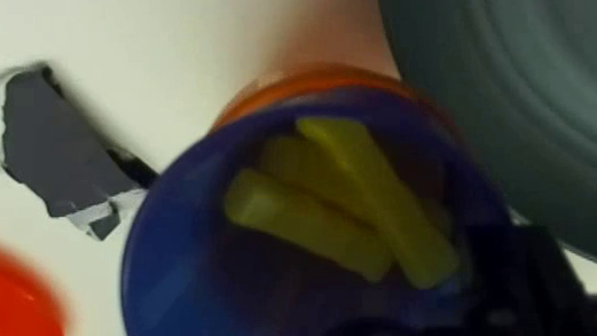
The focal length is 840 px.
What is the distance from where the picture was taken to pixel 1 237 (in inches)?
14.72

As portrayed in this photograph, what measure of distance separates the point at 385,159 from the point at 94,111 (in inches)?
6.42

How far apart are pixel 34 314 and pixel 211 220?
0.238 meters

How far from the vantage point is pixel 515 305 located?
130 millimetres

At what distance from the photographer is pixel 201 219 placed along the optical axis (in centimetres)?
18.0

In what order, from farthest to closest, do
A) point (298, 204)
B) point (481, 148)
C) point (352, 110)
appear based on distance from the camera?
point (481, 148), point (298, 204), point (352, 110)

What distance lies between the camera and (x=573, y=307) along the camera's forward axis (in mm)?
130

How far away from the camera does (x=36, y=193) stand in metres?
0.340

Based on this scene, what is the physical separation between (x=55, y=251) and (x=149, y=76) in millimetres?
118

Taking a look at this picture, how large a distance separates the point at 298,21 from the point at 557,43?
0.081 meters

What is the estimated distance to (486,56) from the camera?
25.8 cm

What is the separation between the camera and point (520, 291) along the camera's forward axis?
0.136 m

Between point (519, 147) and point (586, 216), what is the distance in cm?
3.3

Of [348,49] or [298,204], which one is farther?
[348,49]

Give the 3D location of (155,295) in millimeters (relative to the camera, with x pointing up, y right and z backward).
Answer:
(-25, -28, -169)

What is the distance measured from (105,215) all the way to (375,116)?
0.201m

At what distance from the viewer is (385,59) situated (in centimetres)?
27.3

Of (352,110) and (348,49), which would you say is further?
(348,49)

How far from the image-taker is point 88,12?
281 mm

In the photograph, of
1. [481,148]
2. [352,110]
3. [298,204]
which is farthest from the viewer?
[481,148]

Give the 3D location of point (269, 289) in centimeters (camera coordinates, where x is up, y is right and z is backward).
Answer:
(-2.8, -0.6, -19.5)

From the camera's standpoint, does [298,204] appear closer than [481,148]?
Yes

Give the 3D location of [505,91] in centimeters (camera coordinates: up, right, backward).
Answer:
(2.4, 6.6, -26.4)
